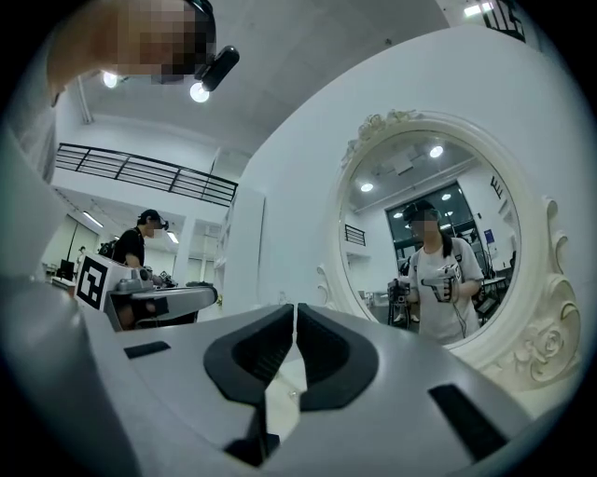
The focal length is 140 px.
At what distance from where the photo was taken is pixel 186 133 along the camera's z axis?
2.821 meters

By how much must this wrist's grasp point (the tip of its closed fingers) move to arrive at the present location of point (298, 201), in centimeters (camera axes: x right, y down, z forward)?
(-0.6, -23.5, 62.8)

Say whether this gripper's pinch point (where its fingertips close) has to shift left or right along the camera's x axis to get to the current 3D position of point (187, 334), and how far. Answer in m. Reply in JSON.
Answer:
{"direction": "left", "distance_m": 0.042}

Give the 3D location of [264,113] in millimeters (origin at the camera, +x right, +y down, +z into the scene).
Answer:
(-1042, -3558, 3252)

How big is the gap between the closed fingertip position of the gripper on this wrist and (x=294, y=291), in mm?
520

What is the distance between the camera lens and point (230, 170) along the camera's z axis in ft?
12.807

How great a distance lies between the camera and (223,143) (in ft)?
11.339

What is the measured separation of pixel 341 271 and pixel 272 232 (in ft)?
2.016

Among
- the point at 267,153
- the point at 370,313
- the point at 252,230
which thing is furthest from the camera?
the point at 267,153

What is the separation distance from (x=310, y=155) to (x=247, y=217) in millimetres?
663

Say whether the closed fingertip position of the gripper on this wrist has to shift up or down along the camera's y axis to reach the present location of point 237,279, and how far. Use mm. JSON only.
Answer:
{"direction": "down", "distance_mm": 242}

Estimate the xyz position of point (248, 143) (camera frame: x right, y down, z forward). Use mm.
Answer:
(-1610, -2890, 3772)

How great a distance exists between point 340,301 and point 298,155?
87.7cm

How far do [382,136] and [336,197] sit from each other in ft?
0.826

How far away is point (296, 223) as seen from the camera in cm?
70.2

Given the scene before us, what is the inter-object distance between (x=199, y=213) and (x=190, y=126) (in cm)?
278.2

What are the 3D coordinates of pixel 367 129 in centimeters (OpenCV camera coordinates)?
(21.7, -34.5, 36.4)

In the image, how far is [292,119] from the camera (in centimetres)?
122.3

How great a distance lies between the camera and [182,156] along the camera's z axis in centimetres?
278.9

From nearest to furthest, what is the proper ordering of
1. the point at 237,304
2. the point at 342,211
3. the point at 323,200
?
the point at 342,211, the point at 323,200, the point at 237,304

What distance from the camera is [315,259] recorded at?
1.711 feet

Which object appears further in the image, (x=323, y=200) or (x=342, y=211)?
(x=323, y=200)

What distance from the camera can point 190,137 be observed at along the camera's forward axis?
2.949 metres

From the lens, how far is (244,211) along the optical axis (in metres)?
1.073

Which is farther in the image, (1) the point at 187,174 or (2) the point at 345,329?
(1) the point at 187,174

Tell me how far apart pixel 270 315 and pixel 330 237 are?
0.392 metres

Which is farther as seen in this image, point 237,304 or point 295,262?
point 237,304
